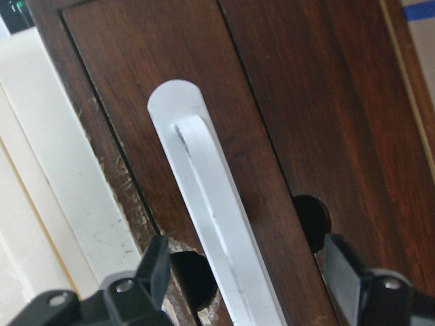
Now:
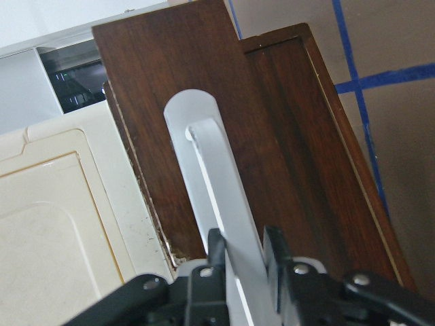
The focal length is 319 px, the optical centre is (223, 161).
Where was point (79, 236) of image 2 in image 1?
[12, 255]
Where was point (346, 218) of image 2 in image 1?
[408, 206]
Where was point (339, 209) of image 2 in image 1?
[399, 195]
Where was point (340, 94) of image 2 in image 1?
[413, 22]
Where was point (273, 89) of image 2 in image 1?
[314, 12]
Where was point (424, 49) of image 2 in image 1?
out of view
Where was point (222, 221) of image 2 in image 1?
moved
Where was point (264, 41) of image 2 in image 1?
out of view
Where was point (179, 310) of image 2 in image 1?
on the gripper
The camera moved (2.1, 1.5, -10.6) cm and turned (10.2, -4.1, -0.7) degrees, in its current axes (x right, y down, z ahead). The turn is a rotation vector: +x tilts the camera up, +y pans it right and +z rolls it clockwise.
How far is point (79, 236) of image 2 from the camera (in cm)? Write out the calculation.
Match in image 1: (12, 255)
Lens distortion: small
Corrected for the turn = (12, 255) rotated by (-10.2, 4.1, 0.7) degrees = (29, 312)
Parallax in y = 312 - 236 = 76 px
Pixels from centre = 312 - 161 = 151 px
Depth = (focal length * move down - pixels from centre * move ahead) / parallax = (319 * 1.5 - 151 * (-10.6)) / 76 = (478.5 - (-1600.6)) / 76 = 2079.1 / 76 = 27.4 cm
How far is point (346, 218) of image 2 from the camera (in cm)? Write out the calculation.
Match in image 1: (408, 206)
Lens distortion: small
Corrected for the turn = (408, 206) rotated by (-10.2, 4.1, 0.7) degrees = (448, 272)
Parallax in x = 448 - 346 = 102 px
Pixels from centre = 448 - 223 = 225 px
Depth = (focal length * move right - pixels from centre * move ahead) / parallax = (319 * 2.1 - 225 * (-10.6)) / 102 = (669.9 - (-2385)) / 102 = 3054.9 / 102 = 29.9 cm
